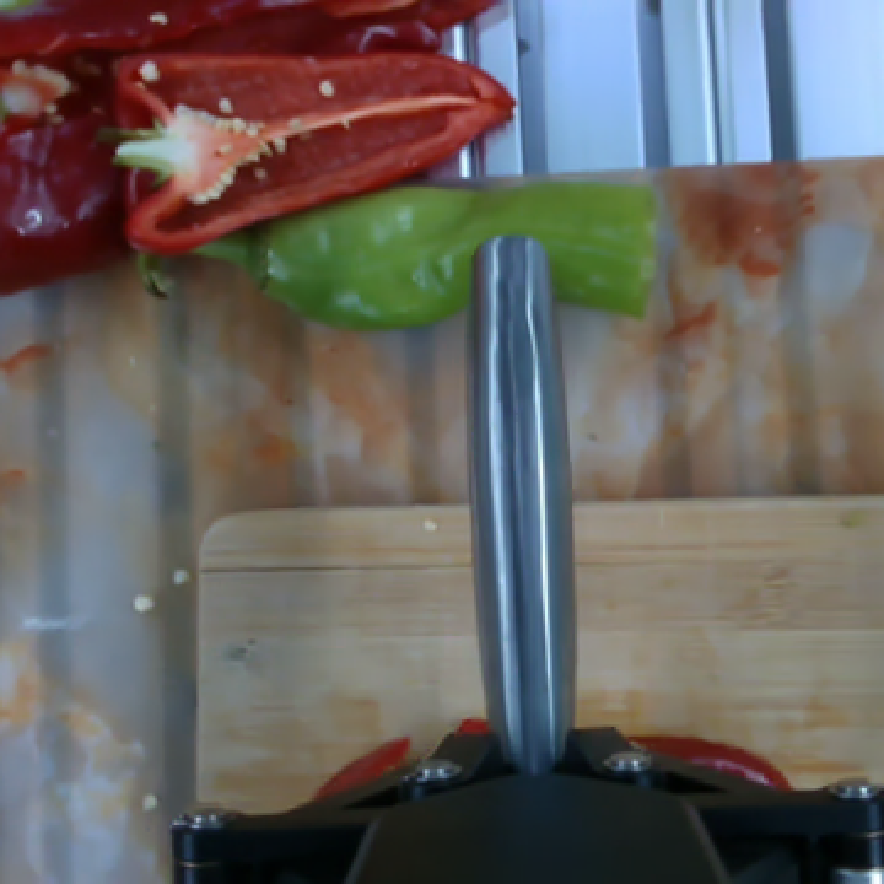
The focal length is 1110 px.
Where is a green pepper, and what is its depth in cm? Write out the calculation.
Pixel: (362, 261)
Endpoints: (425, 188), (432, 323)
Apparent size = √((432 - 425)² + (323 - 188)²) = 135 px
Real size ≈ 4.1 cm
Depth = focal length × real size / apparent size = 1110 × 4.1 / 135 = 33.7 cm
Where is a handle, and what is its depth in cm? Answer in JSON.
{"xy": [524, 578], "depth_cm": 15.6}
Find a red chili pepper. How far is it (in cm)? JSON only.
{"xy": [18, 197], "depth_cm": 32.8}
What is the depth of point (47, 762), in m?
0.355
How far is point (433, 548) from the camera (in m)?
0.336
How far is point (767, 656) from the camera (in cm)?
32.9
